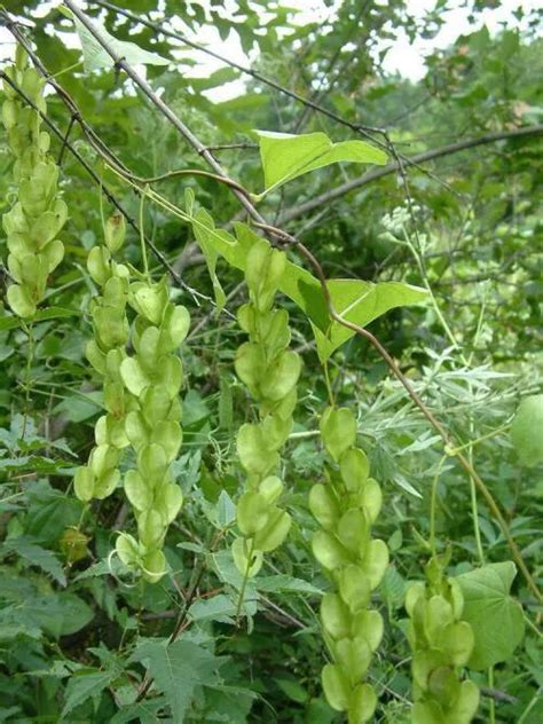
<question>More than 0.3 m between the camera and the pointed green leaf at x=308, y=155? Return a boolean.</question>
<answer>true</answer>
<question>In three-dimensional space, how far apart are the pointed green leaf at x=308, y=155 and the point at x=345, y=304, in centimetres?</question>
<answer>Roughly 6.3 cm in a straight line.</answer>
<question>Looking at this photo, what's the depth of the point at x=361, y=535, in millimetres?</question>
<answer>Depth: 525 mm.</answer>
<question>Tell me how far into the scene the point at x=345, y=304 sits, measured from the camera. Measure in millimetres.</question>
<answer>The point at x=345, y=304 sits about 605 mm away.</answer>
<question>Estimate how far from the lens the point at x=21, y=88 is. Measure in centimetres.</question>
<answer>Approximately 68.2 cm.</answer>
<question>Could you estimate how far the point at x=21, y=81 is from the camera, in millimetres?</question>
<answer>Close to 685 mm.</answer>
